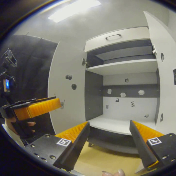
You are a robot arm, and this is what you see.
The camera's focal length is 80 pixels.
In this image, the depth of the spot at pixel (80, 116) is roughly 52 centimeters.
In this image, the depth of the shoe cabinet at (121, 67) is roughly 42 centimeters.
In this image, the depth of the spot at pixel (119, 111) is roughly 64 centimeters.
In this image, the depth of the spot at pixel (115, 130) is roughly 39 centimeters.
